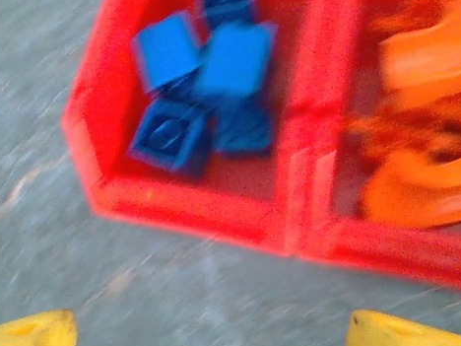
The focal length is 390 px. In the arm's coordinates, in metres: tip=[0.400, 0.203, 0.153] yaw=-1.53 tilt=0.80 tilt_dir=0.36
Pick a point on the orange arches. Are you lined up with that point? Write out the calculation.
Orange arches: at (431, 188)
Going straight down, the gripper lands at: (285, 314)
Offset right in the image ≈ 0.074 m
Offset up in the image ≈ 0.055 m
Image right, in the arm's axes = (cos(yaw), sin(yaw)) = (cos(-1.53), sin(-1.53)) = (0.041, -0.999)
Image up, in the arm's axes = (-sin(yaw), cos(yaw)) = (0.999, 0.041)
Move = offset right × image right + offset up × image up = 0.074 × (0.041, -0.999) + 0.055 × (0.999, 0.041) = (0.058, -0.072) m
New position = tip + move = (0.400, 0.203) + (0.058, -0.072) = (0.458, 0.131) m
Length of the move = √(0.058² + (-0.072)²) = 0.092 m
Lined up (within 0.02 m)? 0.092 ≥ 0.02, so no
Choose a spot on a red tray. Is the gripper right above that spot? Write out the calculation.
Red tray: at (187, 209)
Going straight down, the gripper lands at: (285, 314)
Offset right in the image ≈ -0.044 m
Offset up in the image ≈ 0.054 m
Image right, in the arm's axes = (cos(yaw), sin(yaw)) = (cos(-1.53), sin(-1.53)) = (0.041, -0.999)
Image up, in the arm's axes = (-sin(yaw), cos(yaw)) = (0.999, 0.041)
Move = offset right × image right + offset up × image up = -0.044 × (0.041, -0.999) + 0.054 × (0.999, 0.041) = (0.052, 0.046) m
New position = tip + move = (0.400, 0.203) + (0.052, 0.046) = (0.452, 0.249) m
Length of the move = √(0.052² + 0.046²) = 0.069 m
Lined up (within 0.02 m)? 0.069 ≥ 0.02, so no
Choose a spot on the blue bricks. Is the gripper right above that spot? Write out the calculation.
Blue bricks: at (197, 79)
Going straight down, the gripper lands at: (285, 314)
Offset right in the image ≈ -0.032 m
Offset up in the image ≈ 0.120 m
Image right, in the arm's axes = (cos(yaw), sin(yaw)) = (cos(-1.53), sin(-1.53)) = (0.041, -0.999)
Image up, in the arm's axes = (-sin(yaw), cos(yaw)) = (0.999, 0.041)
Move = offset right × image right + offset up × image up = -0.032 × (0.041, -0.999) + 0.120 × (0.999, 0.041) = (0.119, 0.037) m
New position = tip + move = (0.400, 0.203) + (0.119, 0.037) = (0.519, 0.240) m
Length of the move = √(0.119² + 0.037²) = 0.125 m
Lined up (within 0.02 m)? 0.125 ≥ 0.02, so no
